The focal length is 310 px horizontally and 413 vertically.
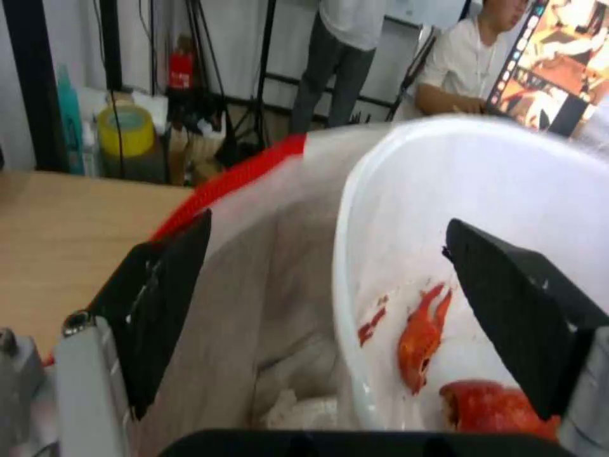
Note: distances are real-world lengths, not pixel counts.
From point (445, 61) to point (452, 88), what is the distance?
0.370 ft

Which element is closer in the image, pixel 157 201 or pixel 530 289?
pixel 530 289

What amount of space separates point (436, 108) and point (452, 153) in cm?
155.6

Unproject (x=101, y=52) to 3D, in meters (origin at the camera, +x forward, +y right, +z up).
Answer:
(1.046, -0.693, 0.450)

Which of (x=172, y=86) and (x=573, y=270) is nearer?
(x=573, y=270)

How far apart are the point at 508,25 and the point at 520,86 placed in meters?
0.75

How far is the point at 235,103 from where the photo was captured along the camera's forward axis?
106.03 inches

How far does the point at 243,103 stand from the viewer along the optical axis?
2701 mm

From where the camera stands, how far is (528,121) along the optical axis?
3.424ft

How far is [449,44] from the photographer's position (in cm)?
165.6

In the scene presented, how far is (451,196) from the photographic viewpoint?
19.8 cm

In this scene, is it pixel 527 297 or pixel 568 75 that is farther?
pixel 568 75

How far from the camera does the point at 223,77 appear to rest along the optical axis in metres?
2.60

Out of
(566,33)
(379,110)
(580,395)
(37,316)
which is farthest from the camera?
(379,110)

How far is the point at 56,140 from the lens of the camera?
0.60 meters

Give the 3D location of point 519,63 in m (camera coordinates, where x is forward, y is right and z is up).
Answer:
(1.043, 0.736, 0.421)

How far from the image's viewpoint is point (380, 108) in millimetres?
2820

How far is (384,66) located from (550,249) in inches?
112.04

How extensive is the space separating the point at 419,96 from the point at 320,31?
2.000 feet

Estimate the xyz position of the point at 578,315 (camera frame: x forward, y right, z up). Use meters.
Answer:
(0.077, 0.069, -0.017)

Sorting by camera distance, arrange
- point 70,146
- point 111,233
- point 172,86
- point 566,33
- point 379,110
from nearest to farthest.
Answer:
point 111,233 → point 70,146 → point 566,33 → point 172,86 → point 379,110

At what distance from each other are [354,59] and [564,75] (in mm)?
1077

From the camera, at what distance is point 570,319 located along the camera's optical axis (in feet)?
0.25
